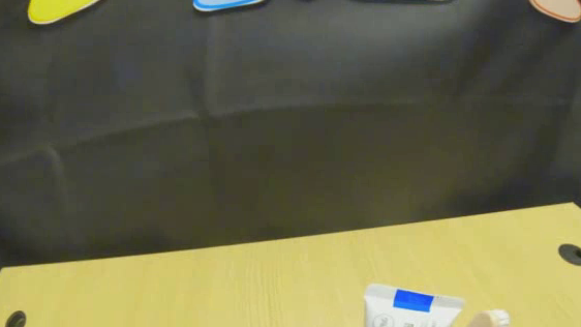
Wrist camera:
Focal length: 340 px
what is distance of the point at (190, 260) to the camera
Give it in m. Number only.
0.437
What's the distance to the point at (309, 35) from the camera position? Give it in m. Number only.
0.441
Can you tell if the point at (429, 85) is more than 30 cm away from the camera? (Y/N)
Y
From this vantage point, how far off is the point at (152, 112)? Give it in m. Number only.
0.463
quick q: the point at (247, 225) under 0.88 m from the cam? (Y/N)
Y
